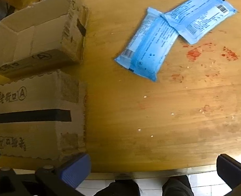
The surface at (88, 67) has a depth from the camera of 371 millimetres.
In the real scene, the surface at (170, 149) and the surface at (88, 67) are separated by 211 millimetres, point to point.
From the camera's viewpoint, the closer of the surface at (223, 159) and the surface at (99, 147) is the surface at (223, 159).
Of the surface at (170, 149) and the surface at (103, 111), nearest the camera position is the surface at (170, 149).
